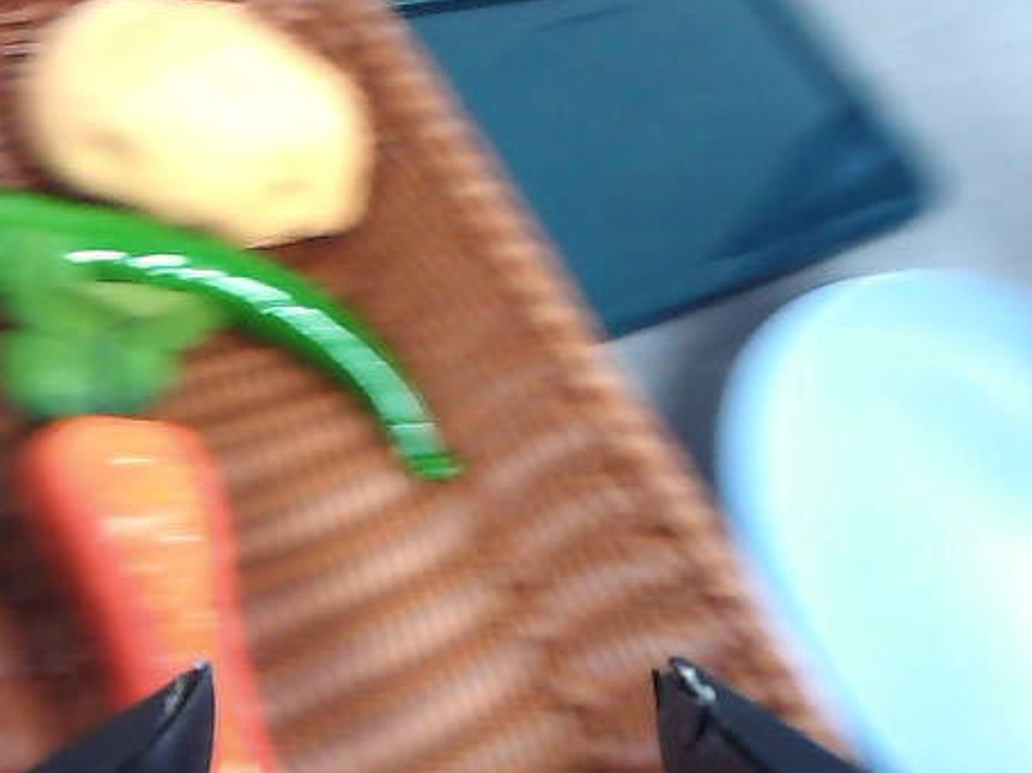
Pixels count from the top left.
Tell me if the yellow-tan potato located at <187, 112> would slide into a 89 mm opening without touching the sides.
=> Yes.
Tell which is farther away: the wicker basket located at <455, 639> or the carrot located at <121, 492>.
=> The wicker basket is farther.
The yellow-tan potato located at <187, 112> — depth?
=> Close to 26.8 cm.
